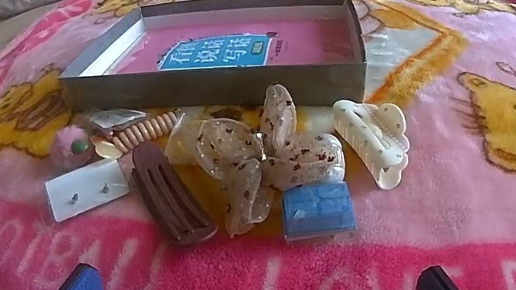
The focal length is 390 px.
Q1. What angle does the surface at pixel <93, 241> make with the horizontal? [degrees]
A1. 0

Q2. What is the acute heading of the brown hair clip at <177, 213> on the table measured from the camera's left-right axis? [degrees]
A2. 54

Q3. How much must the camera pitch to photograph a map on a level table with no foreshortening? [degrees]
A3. 49

